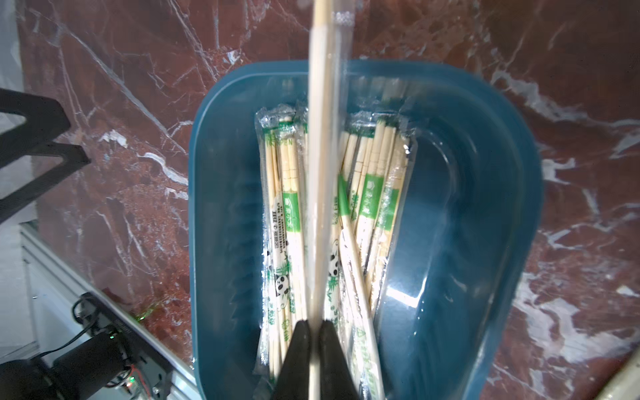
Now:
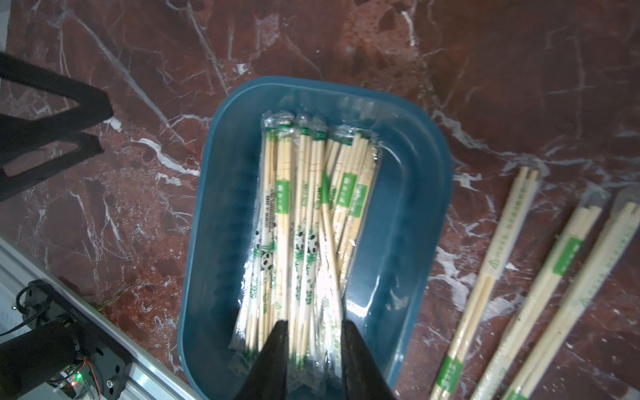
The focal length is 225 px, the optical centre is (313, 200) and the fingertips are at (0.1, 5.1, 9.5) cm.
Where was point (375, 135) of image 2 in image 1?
[406, 120]
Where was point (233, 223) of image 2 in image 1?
[243, 242]
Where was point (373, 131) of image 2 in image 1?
[402, 115]
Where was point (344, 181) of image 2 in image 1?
[367, 186]
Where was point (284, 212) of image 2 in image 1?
[295, 230]
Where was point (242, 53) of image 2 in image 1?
[231, 38]
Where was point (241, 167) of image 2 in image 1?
[244, 178]
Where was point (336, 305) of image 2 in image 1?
[367, 334]
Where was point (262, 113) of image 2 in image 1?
[255, 112]
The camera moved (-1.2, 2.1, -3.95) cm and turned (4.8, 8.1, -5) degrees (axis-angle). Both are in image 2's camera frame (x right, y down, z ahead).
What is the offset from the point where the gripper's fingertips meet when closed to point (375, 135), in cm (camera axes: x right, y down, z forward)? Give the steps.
In image 1: (406, 120)
Lens distortion: small
Corrected for the turn = (406, 120) rotated by (-4.8, -8.1, 5) degrees = (374, 150)
Parallax in y = 150 - 135 = 15 px
Pixels from centre = 150 - 200 = -50 px
Depth = (focal length * move down - pixels from centre * move ahead) / parallax = (225 * 2.1 - (-50) * (-3.95)) / 15 = (472.5 - 197.5) / 15 = 275 / 15 = 18.3 cm
Right of the camera ~ 5.1 cm
Down from the camera ~ -4.9 cm
From the fingertips = (right, down, depth) - fingertips = (5.1, -4.9, 18.3) - (0.1, 5.1, 9.5) = (5.0, -10.0, 8.8) cm
Would the fingertips close on that exact spot? no
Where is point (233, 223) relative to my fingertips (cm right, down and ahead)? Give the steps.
In image 1: (243, 242)
Lens distortion: small
Corrected for the turn = (243, 242) rotated by (-4.8, -8.1, 5) degrees = (200, 257)
Parallax in y = 257 - 223 = 34 px
Pixels from centre = 257 - 200 = 57 px
Depth = (focal length * move down - pixels from centre * move ahead) / parallax = (225 * 2.1 - 57 * (-3.95)) / 34 = (472.5 - (-225.15)) / 34 = 697.65 / 34 = 20.5 cm
Right of the camera ~ -7.3 cm
Down from the camera ~ 1.9 cm
From the fingertips = (right, down, depth) - fingertips = (-7.3, 1.9, 20.5) - (0.1, 5.1, 9.5) = (-7.4, -3.2, 11.0) cm
Would the fingertips close on that exact spot? no
